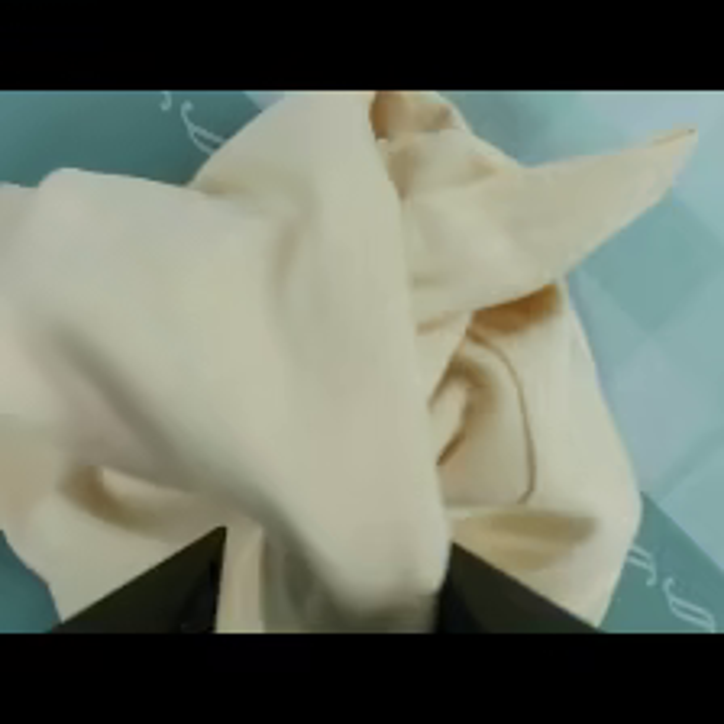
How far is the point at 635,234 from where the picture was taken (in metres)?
0.26

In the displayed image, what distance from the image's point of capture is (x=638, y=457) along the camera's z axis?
0.27 meters

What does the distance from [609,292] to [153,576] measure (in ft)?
0.63

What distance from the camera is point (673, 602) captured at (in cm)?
28.4

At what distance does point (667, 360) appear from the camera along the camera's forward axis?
0.27 m

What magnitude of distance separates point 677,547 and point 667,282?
0.327 ft

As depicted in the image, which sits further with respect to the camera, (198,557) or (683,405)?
(683,405)

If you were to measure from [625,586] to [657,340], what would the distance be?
0.09m

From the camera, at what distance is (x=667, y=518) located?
0.914 ft

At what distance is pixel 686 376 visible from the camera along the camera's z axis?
0.884 ft

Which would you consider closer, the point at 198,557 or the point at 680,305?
the point at 198,557

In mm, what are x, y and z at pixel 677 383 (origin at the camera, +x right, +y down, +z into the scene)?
(132, -7, 269)

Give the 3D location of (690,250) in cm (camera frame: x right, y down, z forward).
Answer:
(13.2, -5.3, 26.1)

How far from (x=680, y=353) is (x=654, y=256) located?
0.04 metres

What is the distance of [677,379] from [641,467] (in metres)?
0.03

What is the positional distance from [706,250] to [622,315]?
0.116 feet

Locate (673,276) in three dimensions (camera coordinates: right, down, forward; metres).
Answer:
(0.127, -0.044, 0.262)

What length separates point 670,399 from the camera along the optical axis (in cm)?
27.1

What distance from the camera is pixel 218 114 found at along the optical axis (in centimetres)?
24.3

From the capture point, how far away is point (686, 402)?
0.27 meters
